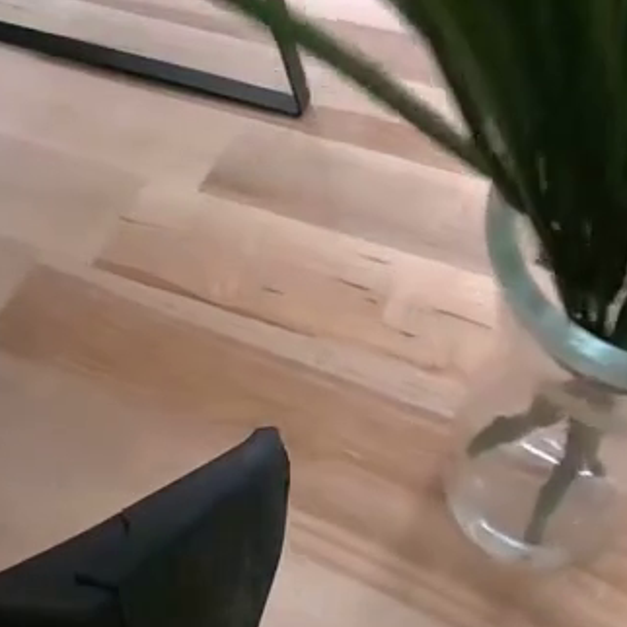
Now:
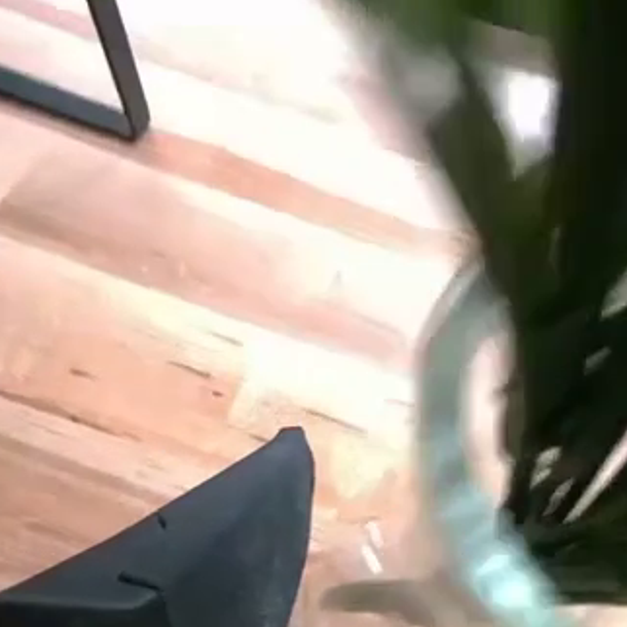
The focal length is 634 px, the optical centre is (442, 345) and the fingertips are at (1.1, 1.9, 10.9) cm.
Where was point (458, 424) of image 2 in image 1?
[526, 278]
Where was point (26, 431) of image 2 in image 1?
[237, 331]
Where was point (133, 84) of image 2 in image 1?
[299, 74]
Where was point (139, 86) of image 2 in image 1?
[302, 75]
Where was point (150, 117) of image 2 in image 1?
[311, 97]
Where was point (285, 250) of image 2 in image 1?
[416, 190]
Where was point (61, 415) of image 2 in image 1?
[259, 320]
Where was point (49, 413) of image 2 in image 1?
[252, 319]
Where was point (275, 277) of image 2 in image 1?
[410, 211]
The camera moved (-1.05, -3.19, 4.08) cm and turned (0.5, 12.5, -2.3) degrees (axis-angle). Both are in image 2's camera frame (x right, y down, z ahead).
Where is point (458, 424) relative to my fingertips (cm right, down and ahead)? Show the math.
In image 1: (526, 278)
Lens distortion: small
With the camera's turn undone = (526, 278) rotated by (-0.5, -12.5, 2.3) degrees = (390, 285)
Shift in y = 285 - 424 = -139 px
Pixels from centre = 285 - 345 = -60 px
Depth = (focal length * move down - pixels from centre * move ahead) / shift = (634 * (-3.19) - (-60) * 4.08) / (-139) = (-2022.46 - (-244.8)) / (-139) = -1777.66 / (-139) = 12.8 cm
Right of the camera = (x - centre x) * depth / focal length = (458 - 442) * 12.8 / 634 = 0.3 cm
Down from the camera = (y - centre y) * depth / focal length = (424 - 345) * 12.8 / 634 = 1.6 cm
From the fingertips = (right, down, depth) - fingertips = (0.3, 1.6, 12.8) - (1.1, 1.9, 10.9) = (-0.8, -0.3, 1.9) cm
Between the fingers? no
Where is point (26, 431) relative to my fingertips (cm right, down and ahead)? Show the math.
In image 1: (237, 331)
Lens distortion: small
With the camera's turn undone = (237, 331) rotated by (-0.5, -12.5, 2.3) degrees = (71, 323)
Shift in y = 323 - 431 = -108 px
Pixels from centre = 323 - 345 = -22 px
Depth = (focal length * move down - pixels from centre * move ahead) / shift = (634 * (-3.19) - (-22) * 4.08) / (-108) = (-2022.46 - (-89.76)) / (-108) = -1932.7 / (-108) = 17.9 cm
Right of the camera ~ -11.9 cm
Down from the camera ~ 2.5 cm
From the fingertips = (right, down, depth) - fingertips = (-11.9, 2.5, 17.9) - (1.1, 1.9, 10.9) = (-13.0, 0.6, 7.0) cm
Between the fingers? no
